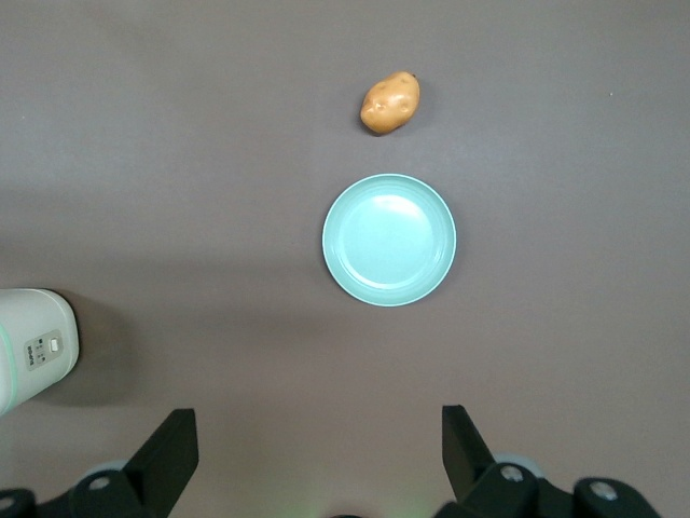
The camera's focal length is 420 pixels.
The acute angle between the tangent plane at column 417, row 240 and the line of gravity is 87 deg.
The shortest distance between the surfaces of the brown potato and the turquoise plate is 0.058 m.
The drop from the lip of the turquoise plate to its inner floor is 0.014 m.
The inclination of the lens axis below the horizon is 82 deg.
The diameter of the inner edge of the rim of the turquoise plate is 0.184 m.
